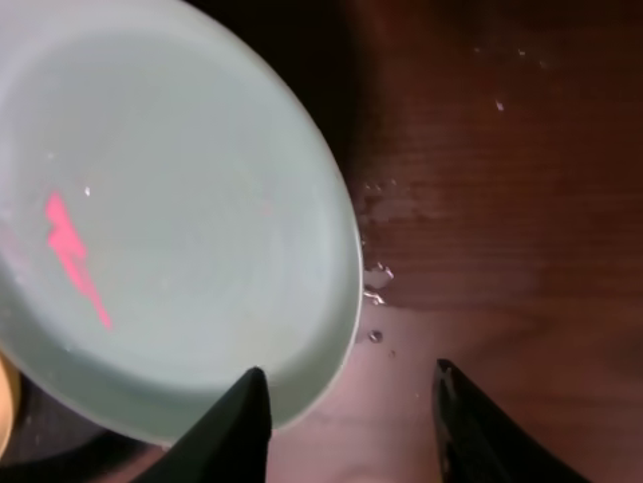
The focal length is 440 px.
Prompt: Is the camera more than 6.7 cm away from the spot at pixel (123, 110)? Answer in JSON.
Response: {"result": true}

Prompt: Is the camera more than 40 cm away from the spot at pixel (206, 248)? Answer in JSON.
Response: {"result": false}

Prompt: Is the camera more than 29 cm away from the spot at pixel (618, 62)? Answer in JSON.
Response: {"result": false}

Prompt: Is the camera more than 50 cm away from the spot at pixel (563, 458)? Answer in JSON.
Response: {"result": false}

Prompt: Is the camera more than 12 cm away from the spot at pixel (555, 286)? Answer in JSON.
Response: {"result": true}

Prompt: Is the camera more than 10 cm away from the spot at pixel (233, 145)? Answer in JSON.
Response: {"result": true}

